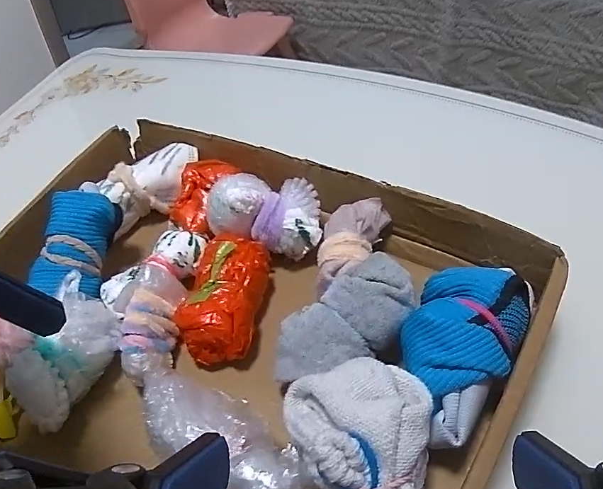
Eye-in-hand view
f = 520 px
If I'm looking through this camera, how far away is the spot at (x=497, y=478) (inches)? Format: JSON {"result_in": 8}
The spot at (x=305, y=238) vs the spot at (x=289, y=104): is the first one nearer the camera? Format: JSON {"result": true}
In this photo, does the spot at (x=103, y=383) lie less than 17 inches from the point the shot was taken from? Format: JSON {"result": true}
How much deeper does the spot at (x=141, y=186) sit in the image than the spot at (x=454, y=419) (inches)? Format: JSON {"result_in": 5}
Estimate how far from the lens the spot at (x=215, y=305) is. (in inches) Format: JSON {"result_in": 9}
